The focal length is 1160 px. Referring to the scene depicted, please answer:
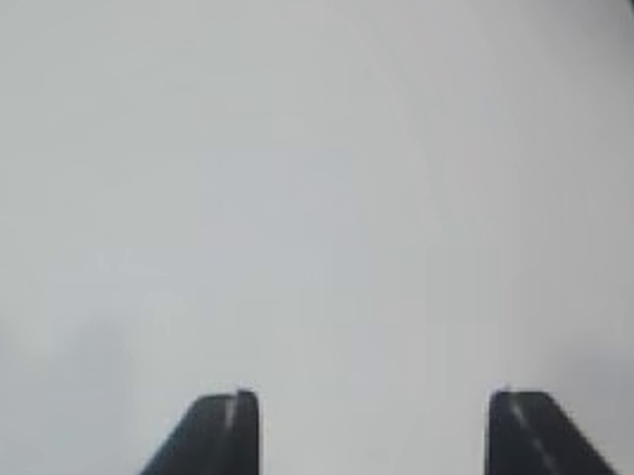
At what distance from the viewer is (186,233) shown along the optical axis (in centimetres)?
40.3

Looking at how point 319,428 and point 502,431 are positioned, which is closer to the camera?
point 502,431

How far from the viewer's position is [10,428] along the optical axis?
36.7 cm

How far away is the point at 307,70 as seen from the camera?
441 millimetres

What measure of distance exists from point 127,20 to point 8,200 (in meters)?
0.093

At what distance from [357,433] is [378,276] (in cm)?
5.6

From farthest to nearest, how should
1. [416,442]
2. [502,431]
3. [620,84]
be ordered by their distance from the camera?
[620,84]
[416,442]
[502,431]

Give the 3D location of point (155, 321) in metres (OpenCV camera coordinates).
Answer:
(-0.053, 0.027, 0.385)

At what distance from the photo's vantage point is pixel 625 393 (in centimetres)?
35.7

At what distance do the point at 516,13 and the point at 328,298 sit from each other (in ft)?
0.473

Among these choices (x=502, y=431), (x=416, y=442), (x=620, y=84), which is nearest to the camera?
(x=502, y=431)

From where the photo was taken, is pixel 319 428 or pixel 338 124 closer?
pixel 319 428

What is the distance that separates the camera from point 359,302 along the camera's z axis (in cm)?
38.2

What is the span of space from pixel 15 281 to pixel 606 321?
0.195m

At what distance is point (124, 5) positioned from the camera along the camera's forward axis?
0.469 m

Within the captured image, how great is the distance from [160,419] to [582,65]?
0.200 metres

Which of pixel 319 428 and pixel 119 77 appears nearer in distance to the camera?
pixel 319 428

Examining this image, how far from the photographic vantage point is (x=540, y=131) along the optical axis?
41.5 centimetres

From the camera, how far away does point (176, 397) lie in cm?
36.9

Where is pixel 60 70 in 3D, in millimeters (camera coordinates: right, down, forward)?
(-99, -65, 452)

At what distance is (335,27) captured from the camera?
0.452 metres

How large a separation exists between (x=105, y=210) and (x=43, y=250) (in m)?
0.025

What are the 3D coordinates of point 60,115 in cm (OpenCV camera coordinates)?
(-9.6, -4.6, 43.8)
